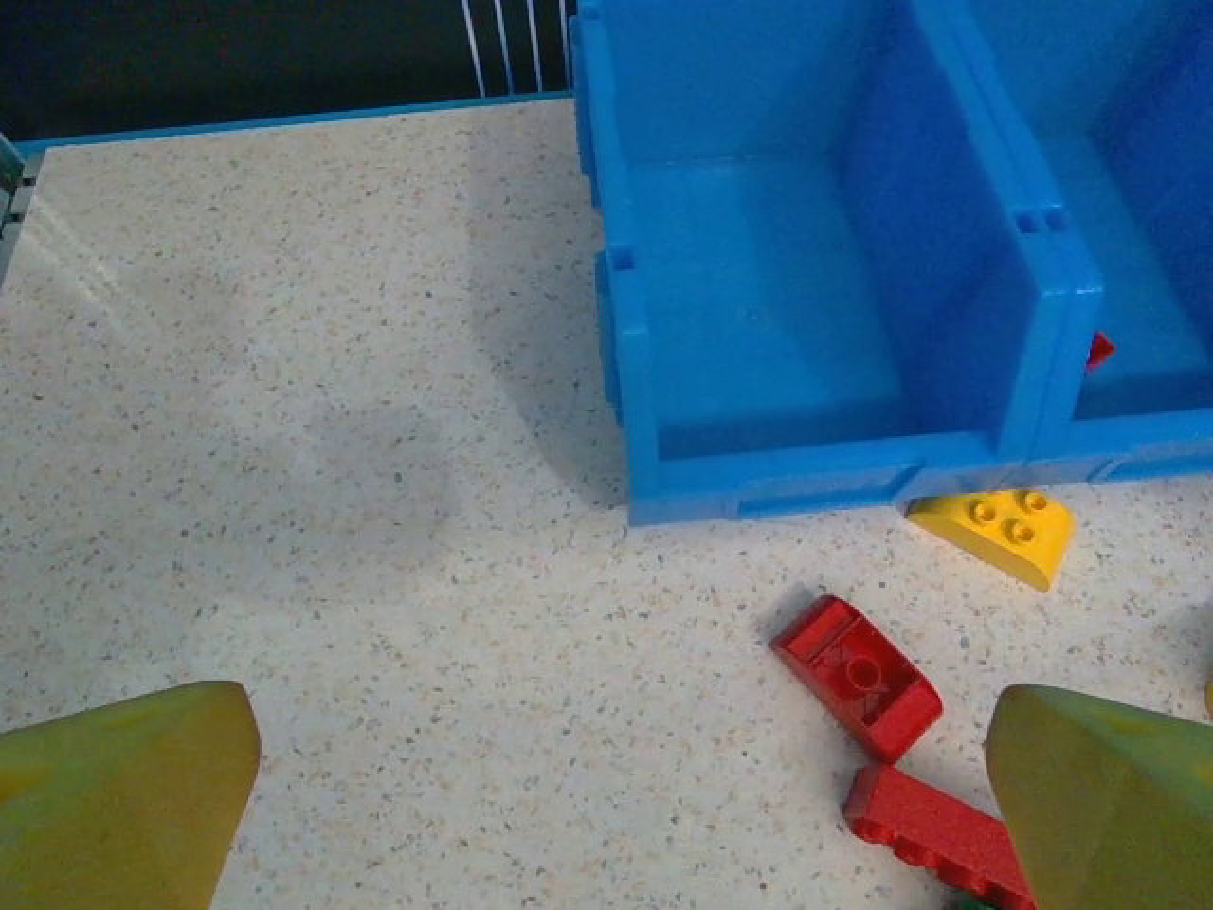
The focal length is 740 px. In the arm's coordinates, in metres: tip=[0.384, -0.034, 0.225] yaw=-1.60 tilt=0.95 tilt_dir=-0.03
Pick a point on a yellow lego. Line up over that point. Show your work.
Yellow lego: pixel (1013, 529)
Where the gripper would land: (618, 801)
Error right in the image ≈ 0.162 m
Error up in the image ≈ 0.101 m
Image right, in the arm's axes = (cos(yaw), sin(yaw)) = (cos(-1.60), sin(-1.60)) = (-0.029, -1.000)
Image up, in the arm's axes = (-sin(yaw), cos(yaw)) = (1.000, -0.029)
Move = error right * image right + error up * image up = 0.162 * (-0.029, -1.000) + 0.101 * (1.000, -0.029) = (0.096, -0.165) m
New position = tip + move = (0.384, -0.034) + (0.096, -0.165) = (0.480, -0.199) m
Length of the move = sqrt(0.096^2 + (-0.165)^2) = 0.191 m
Lined up to begin with (within 0.02 m)? 0.191 >= 0.02, so no
